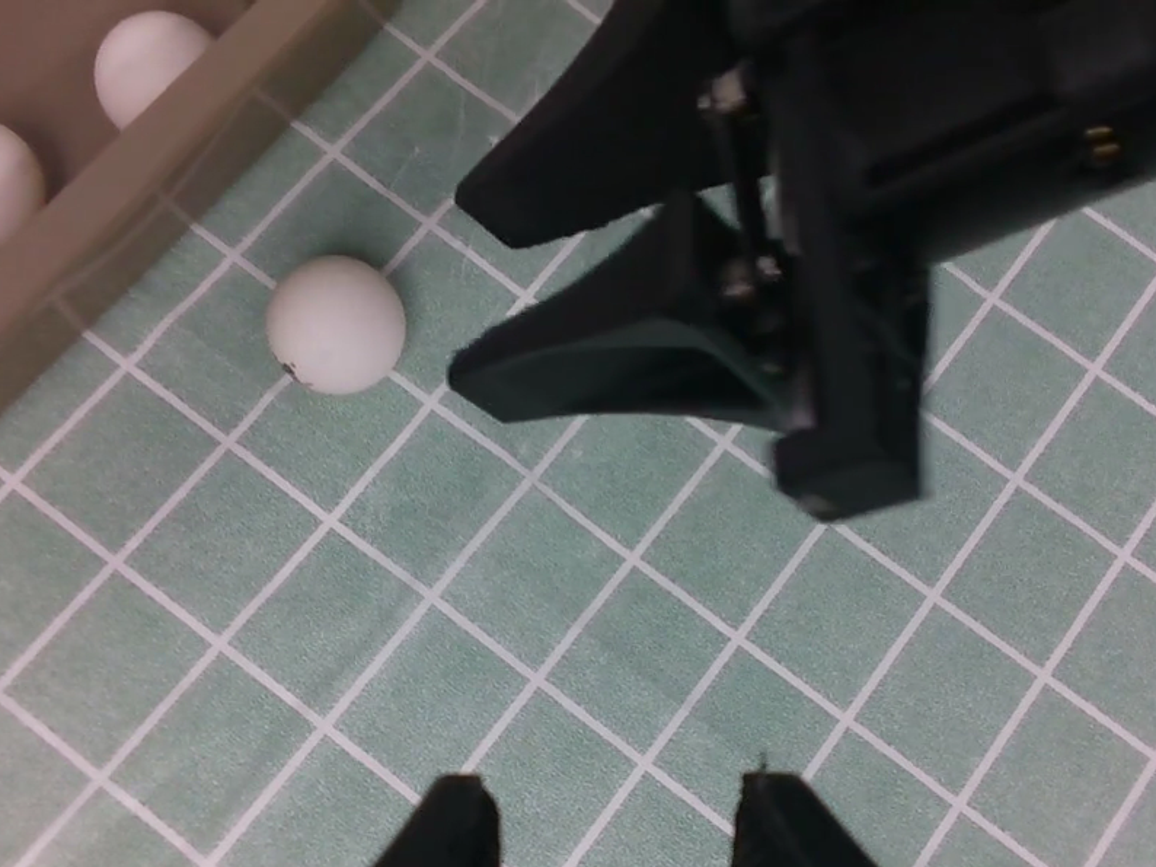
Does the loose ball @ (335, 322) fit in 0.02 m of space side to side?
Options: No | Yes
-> No
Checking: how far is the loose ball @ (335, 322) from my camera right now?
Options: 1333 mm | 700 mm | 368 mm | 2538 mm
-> 368 mm
